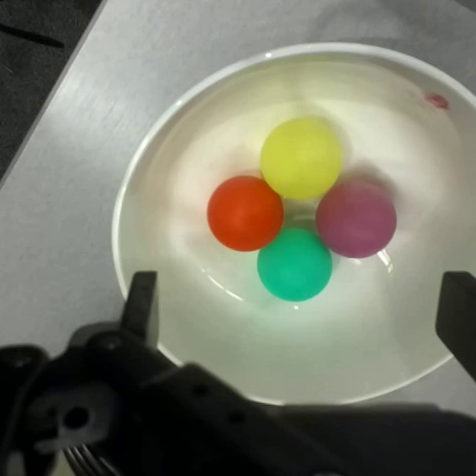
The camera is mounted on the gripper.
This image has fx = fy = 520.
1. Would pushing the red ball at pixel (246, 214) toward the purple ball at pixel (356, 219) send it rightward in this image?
yes
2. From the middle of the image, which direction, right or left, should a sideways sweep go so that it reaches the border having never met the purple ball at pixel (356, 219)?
left
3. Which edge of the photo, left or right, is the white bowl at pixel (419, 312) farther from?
left
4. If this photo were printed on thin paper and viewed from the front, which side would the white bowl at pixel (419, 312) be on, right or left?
right
